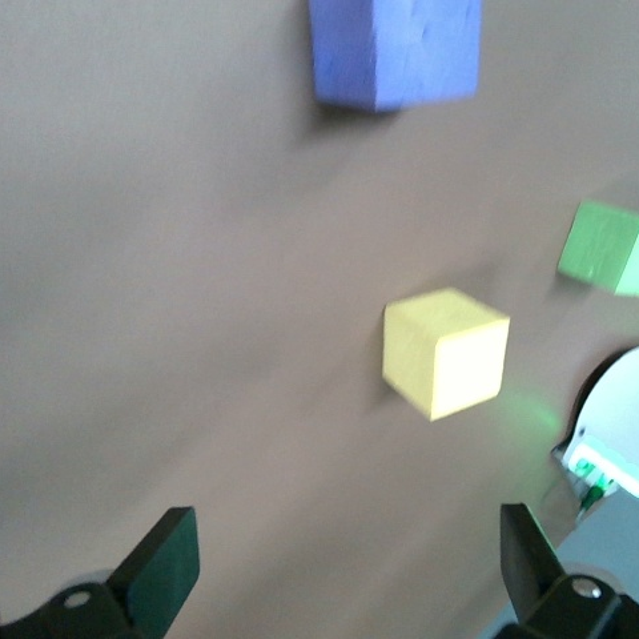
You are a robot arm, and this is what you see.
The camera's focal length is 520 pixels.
**Suppose I mirror this picture across its vertical axis. Would the yellow block seen at column 443, row 338 then appear on the right or left?**
Left

**Would a left-to-right scan of this photo reach the green cube seen at column 618, row 249 before the blue-purple block seen at column 385, row 53?**
No

**If air were blown at the green cube seen at column 618, row 249 from the outside inward toward the photo's middle, which way would the green cube seen at column 618, row 249 be pushed, left or right?**
Left

**If I widen the canvas only on the side where the yellow block seen at column 443, row 338 lies relative to the gripper, do I extend the left or right edge?**
Right

**Imagine walking toward the camera from a point far beyond both objects along its line of sight. Which would you reach first, the blue-purple block seen at column 385, row 53 or the green cube seen at column 618, row 249?**
The green cube

